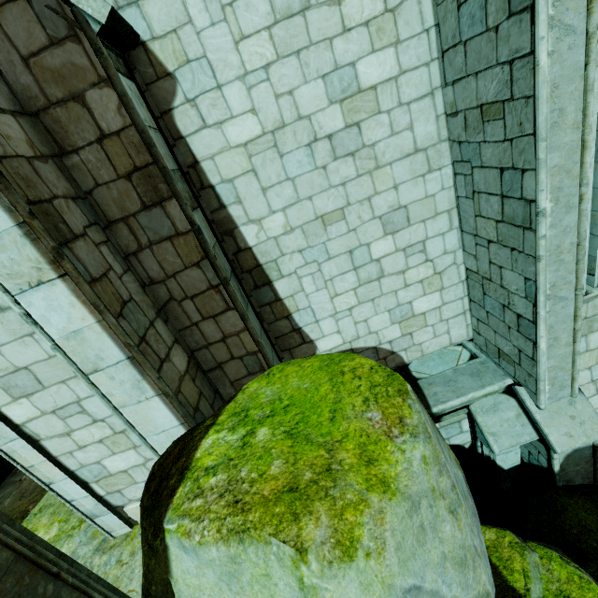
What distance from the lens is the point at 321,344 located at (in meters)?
5.49

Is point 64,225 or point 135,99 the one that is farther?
point 135,99

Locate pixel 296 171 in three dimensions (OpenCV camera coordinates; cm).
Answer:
(-3, -180, 421)

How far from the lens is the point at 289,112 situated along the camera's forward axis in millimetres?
3908

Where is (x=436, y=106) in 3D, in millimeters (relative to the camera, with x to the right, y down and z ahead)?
(1885, -2626, 4090)

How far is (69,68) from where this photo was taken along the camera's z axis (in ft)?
9.60

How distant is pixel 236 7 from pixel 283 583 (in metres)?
5.13

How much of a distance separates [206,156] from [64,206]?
179 centimetres

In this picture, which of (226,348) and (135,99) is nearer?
(135,99)

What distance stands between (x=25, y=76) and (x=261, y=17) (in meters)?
2.54

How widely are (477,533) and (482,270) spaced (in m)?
3.63

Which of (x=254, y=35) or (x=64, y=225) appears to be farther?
(x=254, y=35)

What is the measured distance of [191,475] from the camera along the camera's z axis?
6.30 feet

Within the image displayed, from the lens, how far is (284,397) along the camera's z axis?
2.42 metres

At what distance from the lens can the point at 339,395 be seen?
7.19 feet

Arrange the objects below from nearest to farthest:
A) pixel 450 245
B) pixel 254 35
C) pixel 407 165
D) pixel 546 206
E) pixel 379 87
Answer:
1. pixel 546 206
2. pixel 254 35
3. pixel 379 87
4. pixel 407 165
5. pixel 450 245

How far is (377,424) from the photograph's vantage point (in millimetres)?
1950

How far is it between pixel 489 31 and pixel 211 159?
3320 mm

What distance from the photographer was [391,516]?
5.13ft

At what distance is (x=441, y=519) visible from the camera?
180 centimetres

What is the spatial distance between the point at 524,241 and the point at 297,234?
9.54 ft

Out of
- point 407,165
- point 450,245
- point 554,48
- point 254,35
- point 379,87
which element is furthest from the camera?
point 450,245

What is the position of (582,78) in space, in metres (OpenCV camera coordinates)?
(2.59, -2.01, 2.73)
